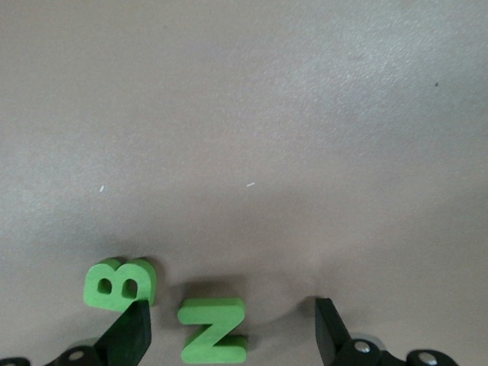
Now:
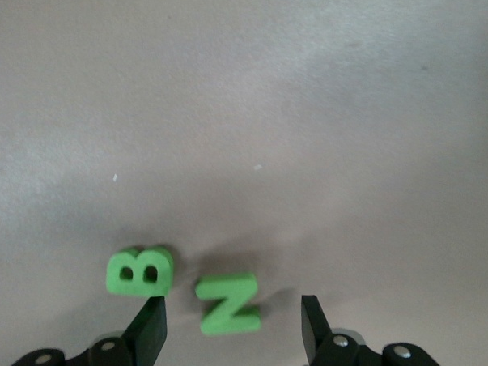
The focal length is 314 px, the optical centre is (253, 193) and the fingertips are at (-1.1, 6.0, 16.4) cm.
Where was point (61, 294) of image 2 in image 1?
[38, 306]
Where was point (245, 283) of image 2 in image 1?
[232, 309]
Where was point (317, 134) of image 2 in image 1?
[316, 151]
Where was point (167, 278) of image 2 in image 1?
[147, 294]
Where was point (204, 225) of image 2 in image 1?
[191, 243]
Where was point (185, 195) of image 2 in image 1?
[173, 210]
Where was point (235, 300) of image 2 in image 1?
[220, 328]
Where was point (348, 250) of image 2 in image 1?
[348, 281]
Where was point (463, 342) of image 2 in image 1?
out of view
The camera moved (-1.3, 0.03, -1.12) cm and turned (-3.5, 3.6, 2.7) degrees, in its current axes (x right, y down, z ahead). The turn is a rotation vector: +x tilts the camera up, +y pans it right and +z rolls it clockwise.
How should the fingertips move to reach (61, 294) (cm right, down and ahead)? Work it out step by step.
In image 1: (38, 306)
Lens distortion: small
Without the rotation = (38, 306) rotated by (3.5, -3.6, -2.7) degrees = (18, 300)
Shift in x = 18 - 61 = -43 px
Pixels from centre = 18 - 253 = -235 px
Depth = (focal length * move right - pixels from centre * move ahead) / shift = (314 * (-1.3) - (-235) * (-1.12)) / (-43) = (-408.2 - 263.2) / (-43) = -671.4 / (-43) = 15.6 cm
Right of the camera ~ -9.7 cm
Down from the camera ~ 5.1 cm
From the fingertips = (right, down, depth) - fingertips = (-9.7, 5.1, 15.6) - (-1.1, 6.0, 16.4) = (-8.6, -0.9, -0.8) cm
Between the fingers? no
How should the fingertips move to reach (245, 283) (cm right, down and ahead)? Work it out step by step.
In image 1: (232, 309)
Lens distortion: small
Without the rotation = (232, 309) rotated by (3.5, -3.6, -2.7) degrees = (218, 290)
Shift in x = 218 - 245 = -27 px
Pixels from centre = 218 - 253 = -35 px
Depth = (focal length * move right - pixels from centre * move ahead) / shift = (314 * (-1.3) - (-35) * (-1.12)) / (-27) = (-408.2 - 39.2) / (-27) = -447.4 / (-27) = 16.6 cm
Right of the camera = (x - centre x) * depth / focal length = (245 - 253) * 16.6 / 314 = -0.4 cm
Down from the camera = (y - centre y) * depth / focal length = (283 - 193) * 16.6 / 314 = 4.8 cm
From the fingertips = (right, down, depth) - fingertips = (-0.4, 4.8, 16.6) - (-1.1, 6.0, 16.4) = (0.7, -1.2, 0.2) cm
Between the fingers? maybe
